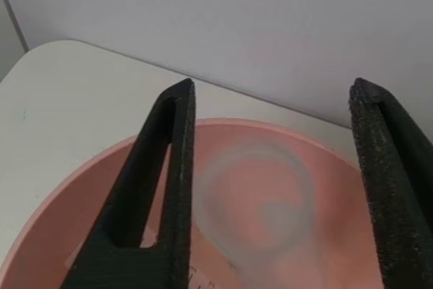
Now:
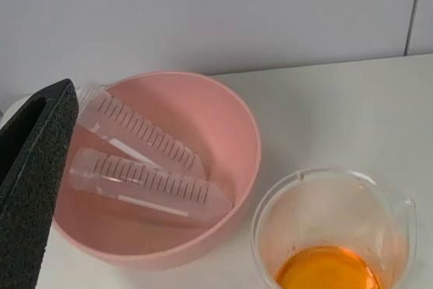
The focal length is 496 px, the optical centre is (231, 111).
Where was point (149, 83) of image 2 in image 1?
[272, 140]
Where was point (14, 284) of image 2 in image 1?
on the gripper
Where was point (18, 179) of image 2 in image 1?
on the gripper
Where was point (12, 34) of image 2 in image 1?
out of view
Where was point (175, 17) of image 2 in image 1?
[353, 30]
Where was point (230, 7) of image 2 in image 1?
out of view
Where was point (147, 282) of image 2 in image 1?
out of view
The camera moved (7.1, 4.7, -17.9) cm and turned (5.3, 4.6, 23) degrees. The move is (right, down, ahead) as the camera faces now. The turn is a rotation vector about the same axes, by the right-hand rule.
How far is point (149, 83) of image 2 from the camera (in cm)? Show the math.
In image 1: (272, 140)
Lens distortion: small
Without the rotation = (272, 140) rotated by (-5.3, -4.6, -23) degrees = (251, 174)
Parallax in x = 251 - 149 = 102 px
Pixels from centre = 251 - 231 = 20 px
Depth = (focal length * move right - pixels from centre * move ahead) / parallax = (496 * 7.1 - 20 * (-17.9)) / 102 = (3521.6 - (-358)) / 102 = 3879.6 / 102 = 38.0 cm
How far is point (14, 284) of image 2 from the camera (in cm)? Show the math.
In image 1: it moves with the camera, so can't triangulate
Estimated depth: about 8.6 cm
